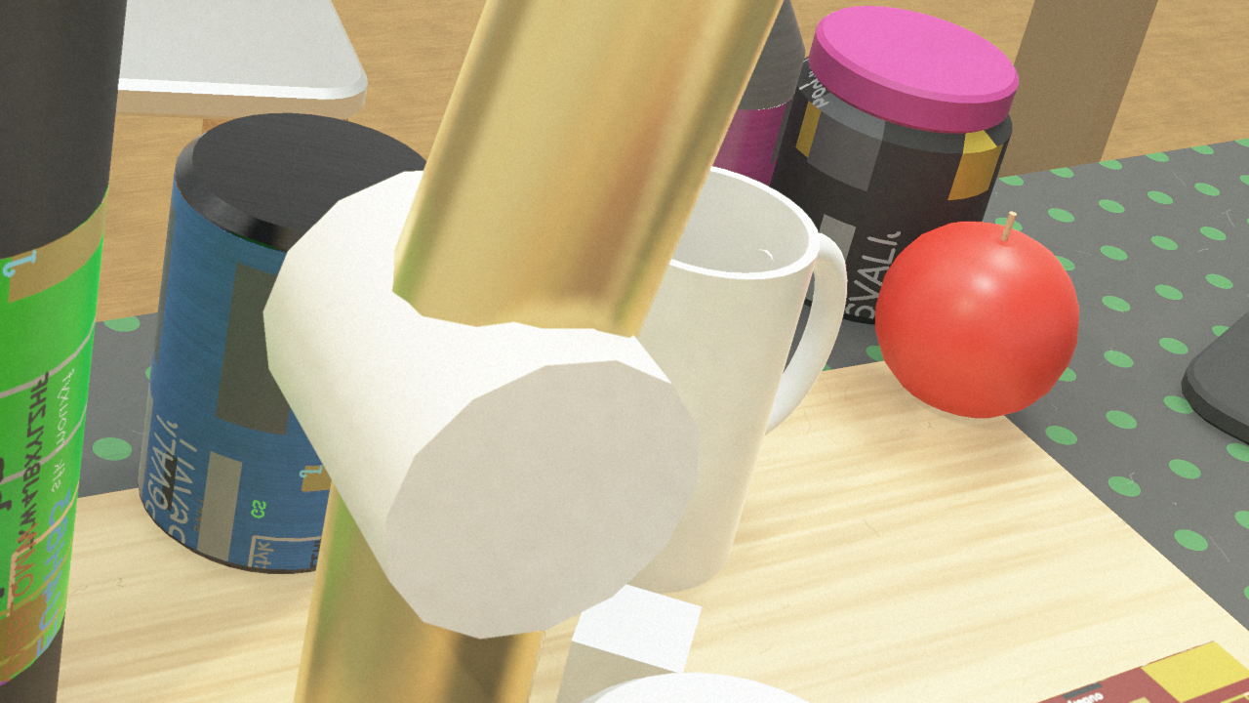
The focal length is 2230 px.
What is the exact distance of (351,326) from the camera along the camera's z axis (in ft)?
1.388

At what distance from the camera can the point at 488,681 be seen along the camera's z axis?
0.453 m

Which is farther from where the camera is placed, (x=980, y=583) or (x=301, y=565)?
(x=980, y=583)

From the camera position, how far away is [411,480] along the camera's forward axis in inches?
15.69

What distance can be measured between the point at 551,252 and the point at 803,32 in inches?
111.33

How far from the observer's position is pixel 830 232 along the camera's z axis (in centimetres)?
79.4

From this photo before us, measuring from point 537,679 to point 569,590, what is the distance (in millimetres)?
179

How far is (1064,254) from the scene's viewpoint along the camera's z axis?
0.898 m

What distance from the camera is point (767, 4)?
39.1 centimetres

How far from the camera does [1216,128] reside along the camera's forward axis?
3203 mm

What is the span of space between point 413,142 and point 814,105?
1.890 meters

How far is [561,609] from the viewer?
43.5 centimetres

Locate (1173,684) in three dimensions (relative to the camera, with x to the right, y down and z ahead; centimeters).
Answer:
(9.4, 5.7, 38.1)

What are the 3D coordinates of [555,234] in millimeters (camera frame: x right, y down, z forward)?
(-12, -21, 399)

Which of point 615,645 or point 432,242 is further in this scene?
point 615,645

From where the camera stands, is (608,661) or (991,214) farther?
(991,214)
